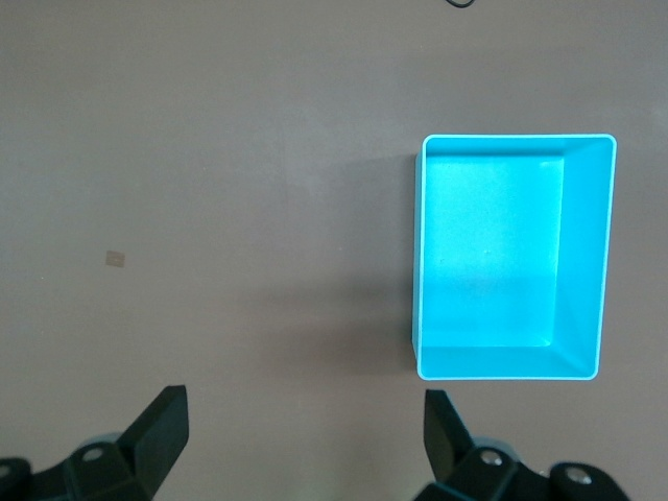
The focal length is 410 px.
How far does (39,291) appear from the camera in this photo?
0.632m

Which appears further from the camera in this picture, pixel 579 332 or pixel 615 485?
pixel 579 332

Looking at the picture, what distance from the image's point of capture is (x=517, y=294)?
622mm

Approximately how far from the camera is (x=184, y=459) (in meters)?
0.661

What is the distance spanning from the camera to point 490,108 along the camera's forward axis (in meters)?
0.590

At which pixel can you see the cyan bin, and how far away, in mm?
(511, 139), 519 mm

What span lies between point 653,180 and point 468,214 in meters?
0.280

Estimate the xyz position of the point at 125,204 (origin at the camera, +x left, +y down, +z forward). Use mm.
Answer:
(323, -74, 615)

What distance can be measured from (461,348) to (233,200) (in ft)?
1.376

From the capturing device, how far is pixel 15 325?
639mm

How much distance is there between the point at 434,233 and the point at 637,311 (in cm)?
33.9

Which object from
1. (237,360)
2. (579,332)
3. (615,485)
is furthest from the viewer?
(237,360)

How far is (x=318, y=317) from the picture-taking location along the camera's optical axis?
24.81 inches

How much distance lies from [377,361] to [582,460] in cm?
37.4

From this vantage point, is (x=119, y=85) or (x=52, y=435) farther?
(x=52, y=435)

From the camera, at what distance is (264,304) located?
629 mm

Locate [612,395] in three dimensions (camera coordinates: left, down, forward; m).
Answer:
(-0.438, 0.227, 0.635)

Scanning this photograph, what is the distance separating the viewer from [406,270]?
0.619m
